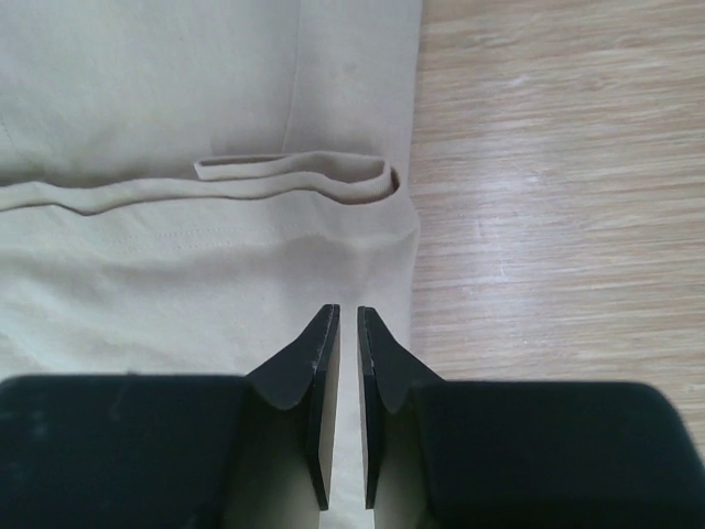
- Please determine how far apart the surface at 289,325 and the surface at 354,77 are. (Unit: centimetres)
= 11.0
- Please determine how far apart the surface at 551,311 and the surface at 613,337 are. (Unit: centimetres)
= 3.5
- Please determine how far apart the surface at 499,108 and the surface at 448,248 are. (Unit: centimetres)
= 6.4
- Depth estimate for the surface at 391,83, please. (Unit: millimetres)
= 177
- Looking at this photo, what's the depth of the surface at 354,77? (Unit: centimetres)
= 17.5
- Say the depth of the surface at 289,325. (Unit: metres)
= 0.197
